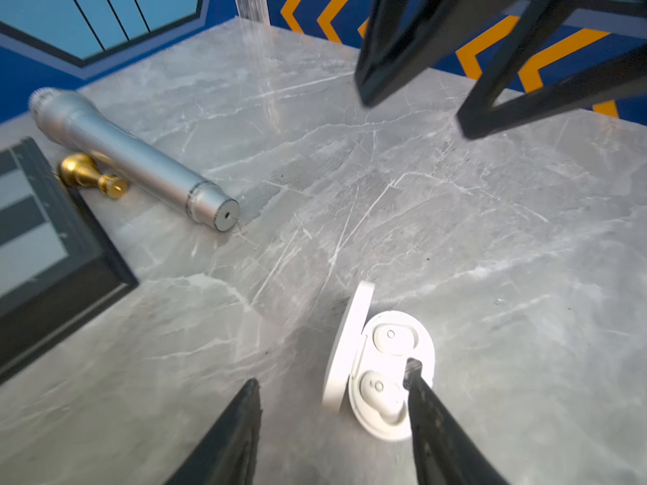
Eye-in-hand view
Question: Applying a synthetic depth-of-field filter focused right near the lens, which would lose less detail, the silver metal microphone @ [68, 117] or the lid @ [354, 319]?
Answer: the lid

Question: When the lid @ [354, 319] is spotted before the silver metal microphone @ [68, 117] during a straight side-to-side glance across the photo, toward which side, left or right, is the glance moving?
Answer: left

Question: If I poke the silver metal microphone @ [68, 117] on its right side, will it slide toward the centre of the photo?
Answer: no

